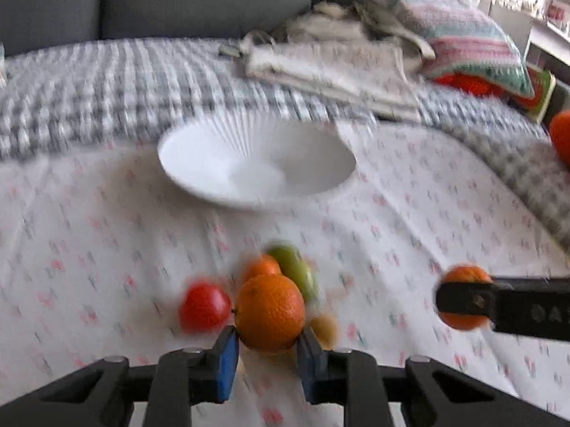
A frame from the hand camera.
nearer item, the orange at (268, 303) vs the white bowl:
The orange
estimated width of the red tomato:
0.032 metres
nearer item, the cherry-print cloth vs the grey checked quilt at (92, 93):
The cherry-print cloth
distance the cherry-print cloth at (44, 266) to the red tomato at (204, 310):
0.162 metres
